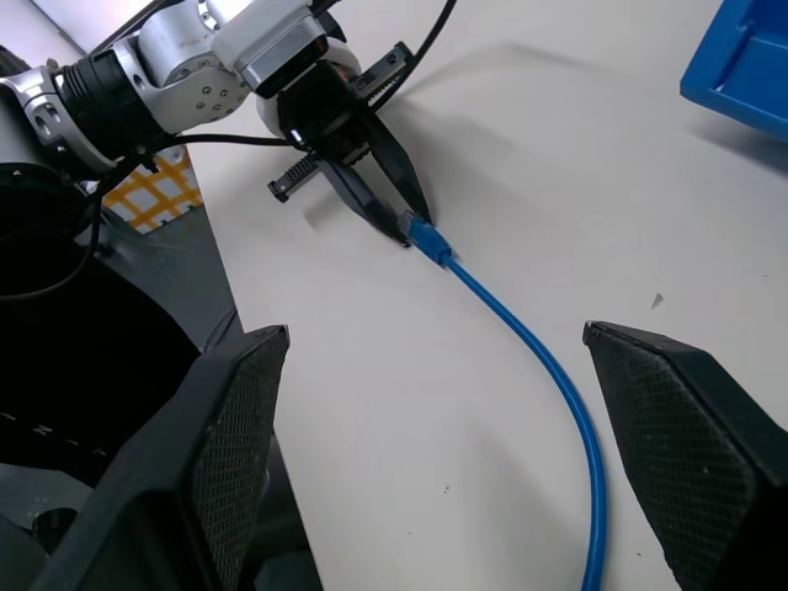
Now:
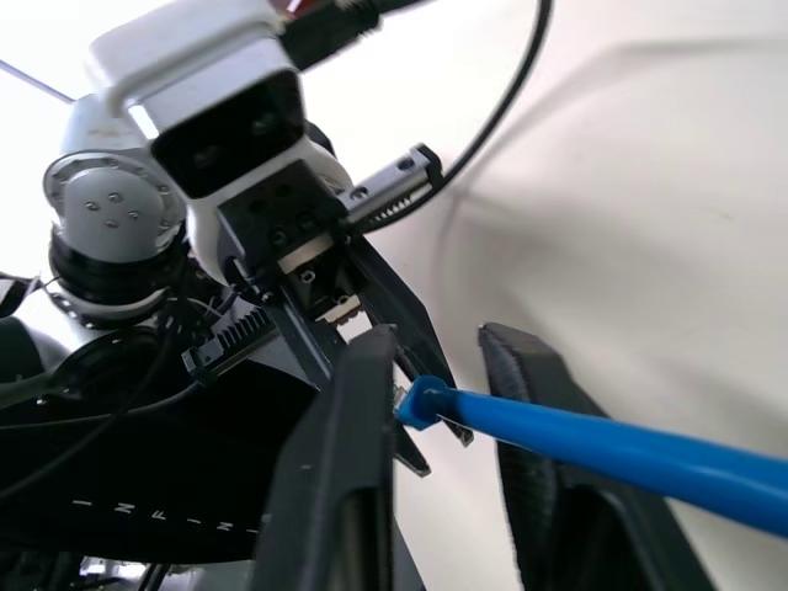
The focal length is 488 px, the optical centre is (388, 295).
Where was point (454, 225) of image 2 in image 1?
hidden
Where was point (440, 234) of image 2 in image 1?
hidden
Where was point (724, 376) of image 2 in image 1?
[549, 343]
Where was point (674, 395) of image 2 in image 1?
[512, 351]
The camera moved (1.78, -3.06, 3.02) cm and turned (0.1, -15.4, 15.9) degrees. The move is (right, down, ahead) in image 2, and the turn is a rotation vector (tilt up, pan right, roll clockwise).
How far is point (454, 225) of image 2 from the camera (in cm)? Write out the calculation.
Same point in image 1: hidden, so can't triangulate
Depth ≈ 27.7 cm
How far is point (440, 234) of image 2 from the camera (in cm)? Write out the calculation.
Same point in image 1: hidden, so can't triangulate
Depth ≈ 28.4 cm
